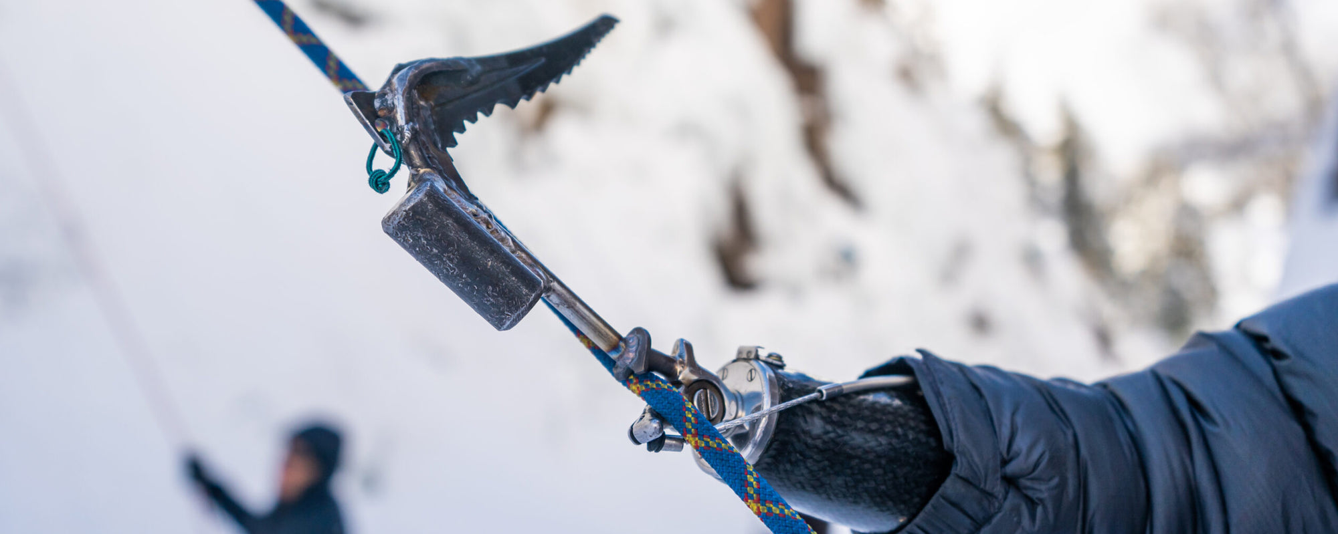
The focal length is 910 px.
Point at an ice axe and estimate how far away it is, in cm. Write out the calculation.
Location: (472, 223)
Endpoints: (404, 63), (669, 444)
Apparent size = sqrt((669 - 404)^2 + (444 - 63)^2) = 464 px
Real size: about 24.0 cm
Distance from the camera = focal length * real size / apparent size = 910 * 24.0 / 464 = 47.1 cm
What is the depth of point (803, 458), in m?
0.534
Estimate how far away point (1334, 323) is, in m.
0.556
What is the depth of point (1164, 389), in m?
0.585
